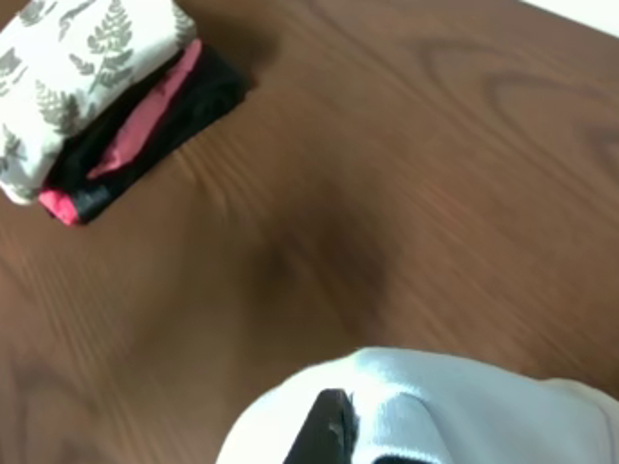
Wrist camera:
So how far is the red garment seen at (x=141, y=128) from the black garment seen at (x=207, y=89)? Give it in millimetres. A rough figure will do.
75mm
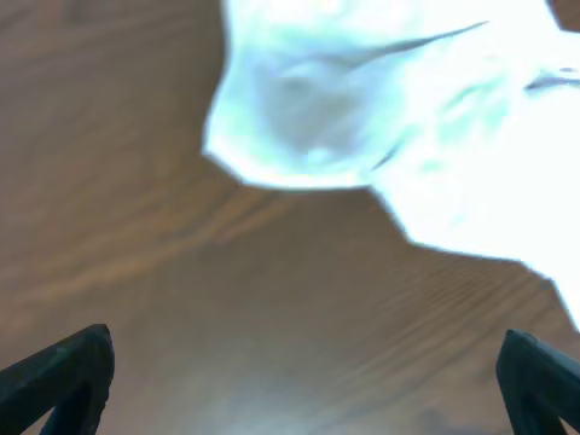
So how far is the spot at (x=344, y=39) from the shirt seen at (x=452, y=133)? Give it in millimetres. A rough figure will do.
116mm
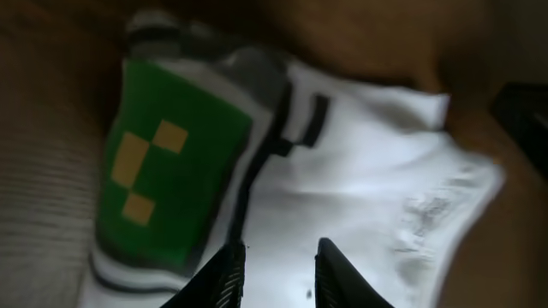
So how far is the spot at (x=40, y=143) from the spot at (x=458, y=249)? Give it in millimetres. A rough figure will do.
310mm
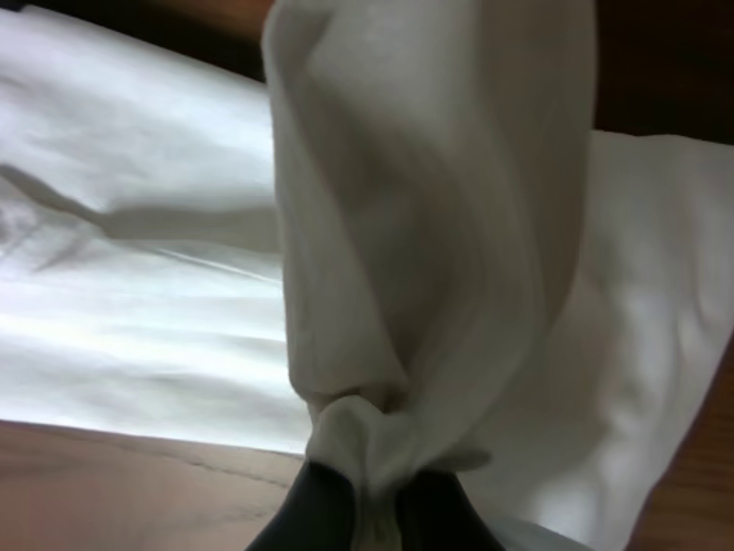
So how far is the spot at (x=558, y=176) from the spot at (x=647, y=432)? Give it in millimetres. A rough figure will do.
114mm
